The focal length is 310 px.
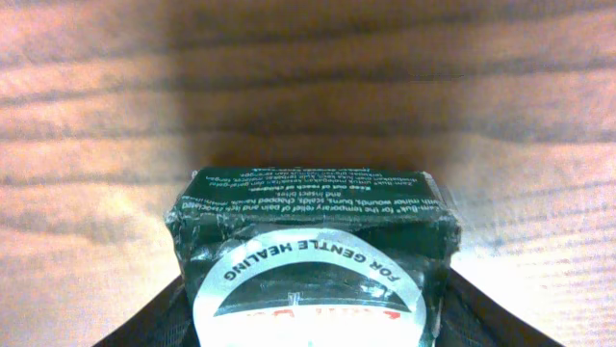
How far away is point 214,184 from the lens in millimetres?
72

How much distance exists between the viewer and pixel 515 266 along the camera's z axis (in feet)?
0.31

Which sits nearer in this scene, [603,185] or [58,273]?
[603,185]

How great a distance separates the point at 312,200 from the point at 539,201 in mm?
66

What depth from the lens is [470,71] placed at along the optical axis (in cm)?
7.3

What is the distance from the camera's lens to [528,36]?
0.225ft

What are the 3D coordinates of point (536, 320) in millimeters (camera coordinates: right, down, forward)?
(77, 49, 103)

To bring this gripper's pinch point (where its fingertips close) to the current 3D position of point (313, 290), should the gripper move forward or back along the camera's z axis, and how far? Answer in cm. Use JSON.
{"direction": "back", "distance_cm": 3.0}

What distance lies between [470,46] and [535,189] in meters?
0.04

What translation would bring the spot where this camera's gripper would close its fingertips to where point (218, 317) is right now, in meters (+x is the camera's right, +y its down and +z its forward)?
(-0.019, -0.004, -0.028)

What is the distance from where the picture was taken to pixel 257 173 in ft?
0.25

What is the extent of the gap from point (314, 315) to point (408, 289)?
2.1cm

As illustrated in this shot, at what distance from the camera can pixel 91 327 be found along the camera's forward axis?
0.407 feet

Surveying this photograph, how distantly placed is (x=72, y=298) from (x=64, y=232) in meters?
0.03

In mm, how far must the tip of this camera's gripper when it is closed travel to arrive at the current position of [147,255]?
55

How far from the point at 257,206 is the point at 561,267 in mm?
95

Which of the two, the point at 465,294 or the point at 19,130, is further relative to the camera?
the point at 19,130

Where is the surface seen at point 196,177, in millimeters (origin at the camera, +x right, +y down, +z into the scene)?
(-26, 1, 75)

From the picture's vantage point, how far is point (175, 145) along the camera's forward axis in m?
0.09

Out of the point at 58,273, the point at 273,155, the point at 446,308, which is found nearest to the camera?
the point at 446,308

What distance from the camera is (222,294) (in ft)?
0.21

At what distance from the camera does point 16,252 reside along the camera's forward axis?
0.359ft

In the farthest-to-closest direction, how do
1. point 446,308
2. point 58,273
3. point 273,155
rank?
point 58,273
point 273,155
point 446,308

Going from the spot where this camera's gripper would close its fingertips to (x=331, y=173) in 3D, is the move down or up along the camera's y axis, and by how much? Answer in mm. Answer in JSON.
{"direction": "up", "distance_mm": 34}

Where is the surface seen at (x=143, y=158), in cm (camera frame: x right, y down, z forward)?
(-4.6, -0.4, 8.9)

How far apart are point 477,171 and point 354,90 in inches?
1.56
